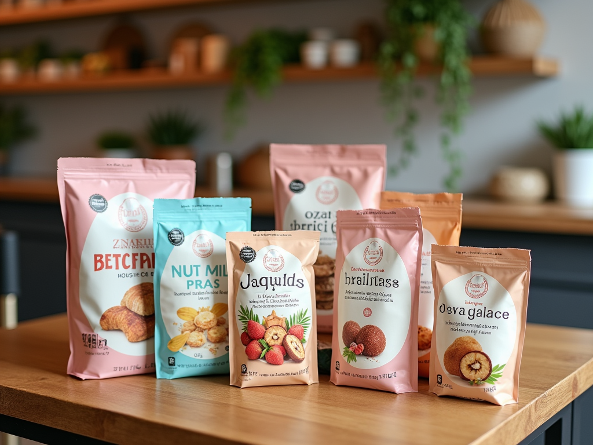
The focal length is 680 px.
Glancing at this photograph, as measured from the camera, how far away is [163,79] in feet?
10.7

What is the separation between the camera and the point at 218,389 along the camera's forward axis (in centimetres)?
82

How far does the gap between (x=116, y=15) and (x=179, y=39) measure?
20.9 inches

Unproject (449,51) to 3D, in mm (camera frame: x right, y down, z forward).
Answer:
(556, -621, 2467)

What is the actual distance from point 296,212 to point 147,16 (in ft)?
9.71

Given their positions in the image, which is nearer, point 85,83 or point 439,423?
point 439,423

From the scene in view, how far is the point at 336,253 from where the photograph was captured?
865 millimetres

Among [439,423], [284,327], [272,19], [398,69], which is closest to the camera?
[439,423]

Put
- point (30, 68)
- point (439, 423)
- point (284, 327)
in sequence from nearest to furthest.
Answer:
1. point (439, 423)
2. point (284, 327)
3. point (30, 68)

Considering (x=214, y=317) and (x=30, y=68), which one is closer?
(x=214, y=317)

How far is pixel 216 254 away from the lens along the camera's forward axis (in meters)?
0.87

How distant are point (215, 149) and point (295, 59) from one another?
2.34ft

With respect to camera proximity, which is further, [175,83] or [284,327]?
[175,83]

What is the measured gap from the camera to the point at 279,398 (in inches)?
30.7

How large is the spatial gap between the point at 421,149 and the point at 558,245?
0.94 metres

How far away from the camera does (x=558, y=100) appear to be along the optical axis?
2.62 meters

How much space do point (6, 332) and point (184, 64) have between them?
2342 millimetres

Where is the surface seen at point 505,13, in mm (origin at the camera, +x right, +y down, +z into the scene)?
(773, -775, 2506)

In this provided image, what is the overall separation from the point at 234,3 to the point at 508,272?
9.26ft

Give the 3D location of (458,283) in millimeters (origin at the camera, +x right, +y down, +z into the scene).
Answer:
(189, 71, 788)

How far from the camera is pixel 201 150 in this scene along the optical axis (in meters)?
3.53

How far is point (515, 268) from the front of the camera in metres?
0.77

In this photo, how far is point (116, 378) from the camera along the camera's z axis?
0.86 m
